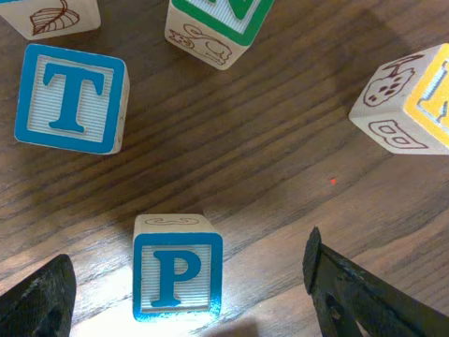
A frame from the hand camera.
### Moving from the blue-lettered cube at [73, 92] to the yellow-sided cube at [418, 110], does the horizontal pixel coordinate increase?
yes

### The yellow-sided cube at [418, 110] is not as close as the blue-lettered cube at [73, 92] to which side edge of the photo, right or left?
left

